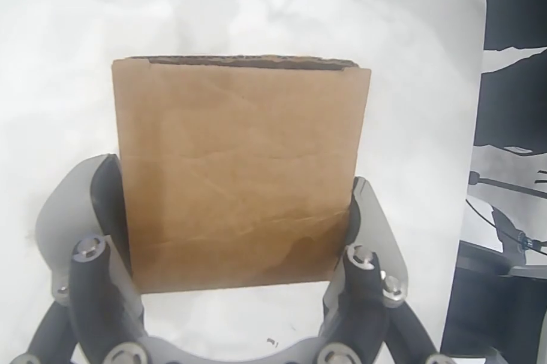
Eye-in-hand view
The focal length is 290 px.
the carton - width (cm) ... 7.7
